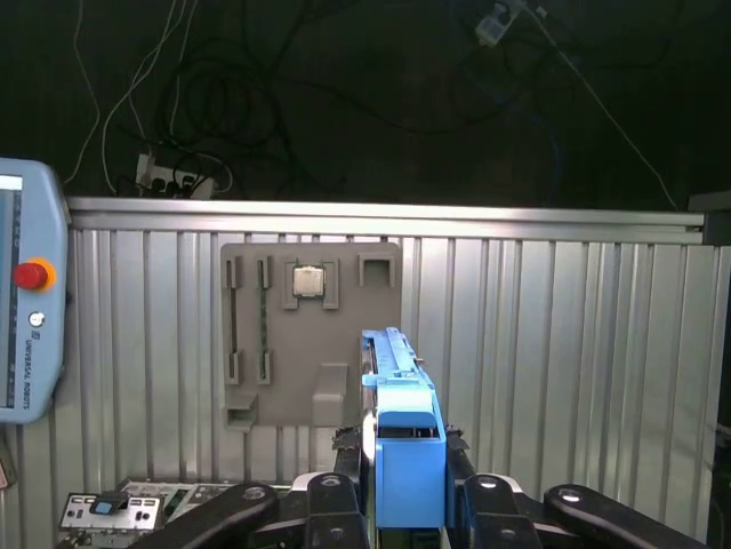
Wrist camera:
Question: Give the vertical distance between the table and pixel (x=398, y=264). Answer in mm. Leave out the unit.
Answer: 0

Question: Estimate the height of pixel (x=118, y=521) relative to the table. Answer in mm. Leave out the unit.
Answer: 133

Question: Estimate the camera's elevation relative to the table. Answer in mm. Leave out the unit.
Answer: 527

